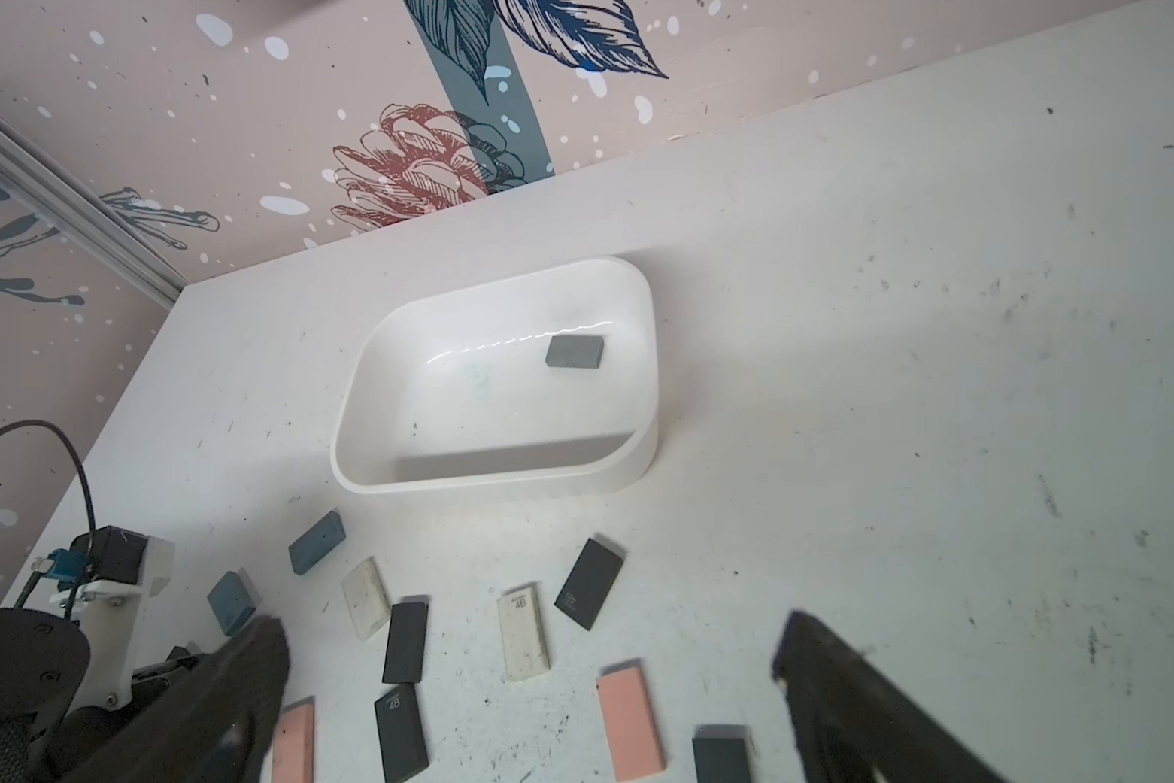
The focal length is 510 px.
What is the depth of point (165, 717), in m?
0.068
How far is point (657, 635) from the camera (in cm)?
29.6
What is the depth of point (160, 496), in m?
0.529
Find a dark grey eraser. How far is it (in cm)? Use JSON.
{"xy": [569, 349], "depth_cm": 42.2}
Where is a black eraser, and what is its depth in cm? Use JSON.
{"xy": [595, 572], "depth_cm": 31.9}
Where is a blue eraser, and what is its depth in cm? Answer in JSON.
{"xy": [324, 537], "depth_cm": 41.0}
